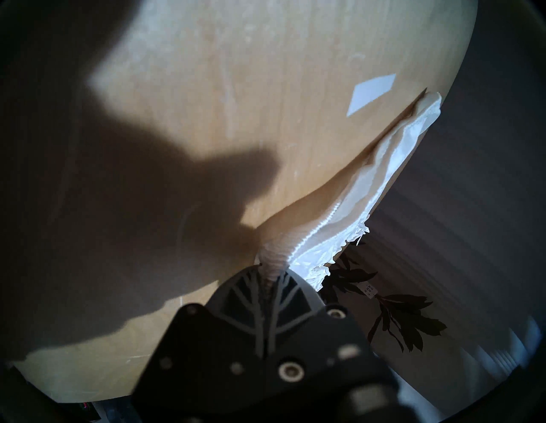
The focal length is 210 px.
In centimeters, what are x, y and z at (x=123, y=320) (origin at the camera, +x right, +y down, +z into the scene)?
(-6.3, 4.7, 7.8)

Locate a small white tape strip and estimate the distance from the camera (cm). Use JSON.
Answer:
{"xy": [371, 93], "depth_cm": 10.0}

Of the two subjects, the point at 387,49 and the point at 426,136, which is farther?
the point at 426,136

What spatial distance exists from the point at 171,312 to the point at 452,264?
1394 mm

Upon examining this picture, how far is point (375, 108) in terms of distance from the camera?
0.382ft

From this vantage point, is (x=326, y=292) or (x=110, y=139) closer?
(x=110, y=139)

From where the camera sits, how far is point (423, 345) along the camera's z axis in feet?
3.71

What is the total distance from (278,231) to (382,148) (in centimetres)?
10.9

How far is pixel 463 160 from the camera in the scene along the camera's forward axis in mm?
723

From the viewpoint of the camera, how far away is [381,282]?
1.34m

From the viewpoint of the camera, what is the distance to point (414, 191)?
97.6cm

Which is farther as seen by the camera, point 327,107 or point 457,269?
point 457,269

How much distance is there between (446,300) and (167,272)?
163.4cm

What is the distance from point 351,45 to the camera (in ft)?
0.21

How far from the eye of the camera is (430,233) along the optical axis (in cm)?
101.7

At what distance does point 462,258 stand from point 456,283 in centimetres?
20.3

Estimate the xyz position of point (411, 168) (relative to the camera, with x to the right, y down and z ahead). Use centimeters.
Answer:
(67.5, -20.2, 92.7)

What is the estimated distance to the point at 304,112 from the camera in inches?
2.90
